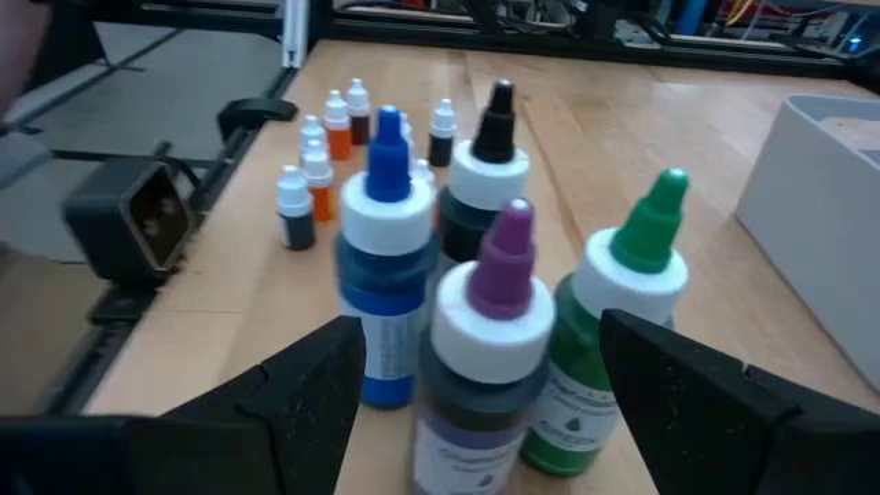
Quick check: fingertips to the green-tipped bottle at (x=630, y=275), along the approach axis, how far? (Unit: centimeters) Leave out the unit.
1.0
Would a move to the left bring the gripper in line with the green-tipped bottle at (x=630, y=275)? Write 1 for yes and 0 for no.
0
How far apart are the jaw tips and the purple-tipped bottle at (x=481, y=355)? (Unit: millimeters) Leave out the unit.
11
